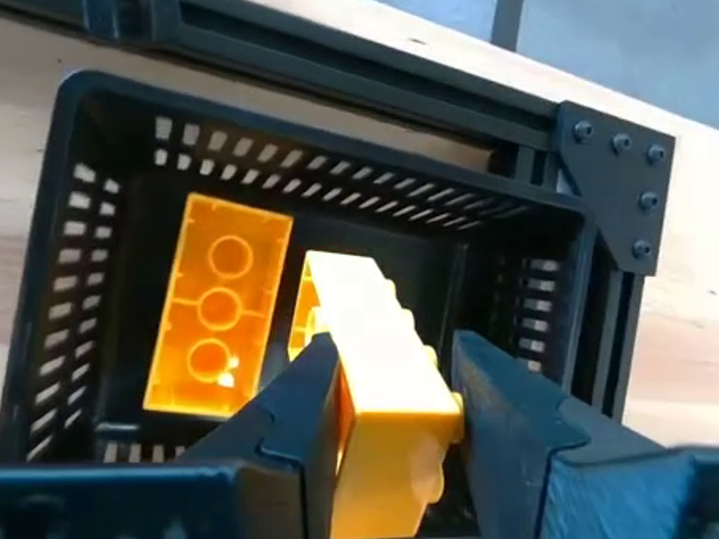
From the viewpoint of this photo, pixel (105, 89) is 4.4 inches away.
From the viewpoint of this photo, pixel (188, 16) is 6.0 inches away.
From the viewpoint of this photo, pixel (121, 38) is 5.5 inches away.
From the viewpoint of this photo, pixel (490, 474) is 3.1 inches away.
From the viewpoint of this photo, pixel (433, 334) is 8.3 inches away.
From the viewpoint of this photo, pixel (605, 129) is 8.3 inches away.
